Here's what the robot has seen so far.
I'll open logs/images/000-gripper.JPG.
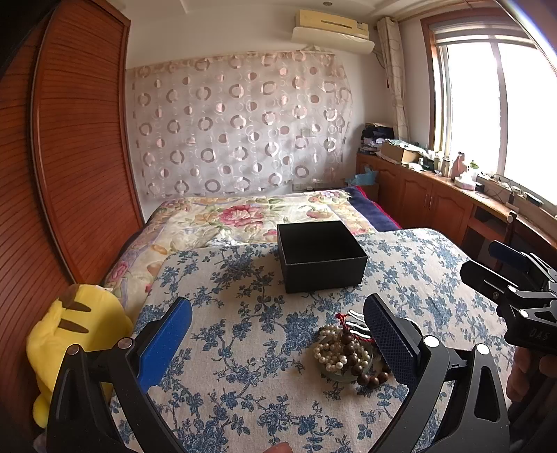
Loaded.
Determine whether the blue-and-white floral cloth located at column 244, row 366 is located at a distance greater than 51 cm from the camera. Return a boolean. False
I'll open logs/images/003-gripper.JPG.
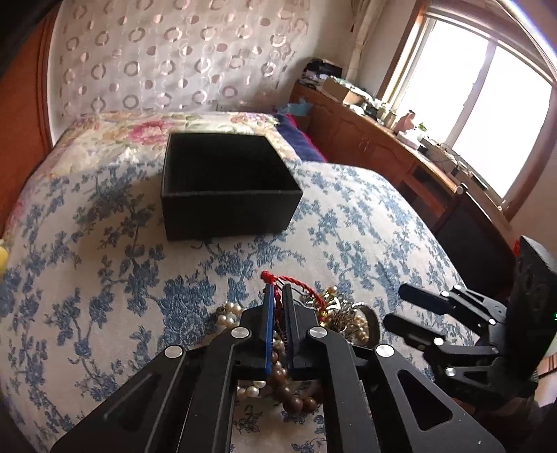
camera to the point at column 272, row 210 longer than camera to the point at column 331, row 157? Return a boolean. False
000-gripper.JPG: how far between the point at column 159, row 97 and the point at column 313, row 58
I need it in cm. 159
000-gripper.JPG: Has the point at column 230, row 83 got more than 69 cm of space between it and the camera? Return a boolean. True
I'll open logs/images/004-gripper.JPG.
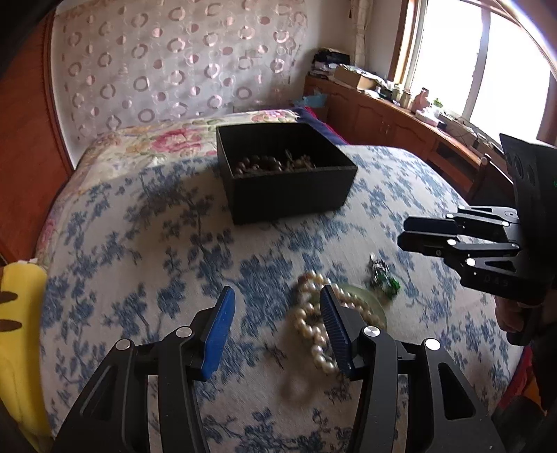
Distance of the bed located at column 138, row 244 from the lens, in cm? 18
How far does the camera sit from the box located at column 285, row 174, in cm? 17
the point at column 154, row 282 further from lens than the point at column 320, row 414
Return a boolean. True
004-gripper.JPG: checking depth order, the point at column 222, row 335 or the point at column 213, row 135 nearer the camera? point at column 222, row 335
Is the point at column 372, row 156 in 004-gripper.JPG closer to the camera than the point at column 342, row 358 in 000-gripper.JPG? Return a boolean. False
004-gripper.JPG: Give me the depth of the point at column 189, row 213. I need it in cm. 21
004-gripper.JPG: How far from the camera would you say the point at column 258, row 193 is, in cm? 18
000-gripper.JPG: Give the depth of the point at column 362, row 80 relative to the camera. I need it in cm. 176
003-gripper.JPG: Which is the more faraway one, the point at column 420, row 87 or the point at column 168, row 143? point at column 420, row 87
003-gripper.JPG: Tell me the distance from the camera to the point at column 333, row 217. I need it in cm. 28
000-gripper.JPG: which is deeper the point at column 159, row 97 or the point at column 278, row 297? point at column 159, row 97
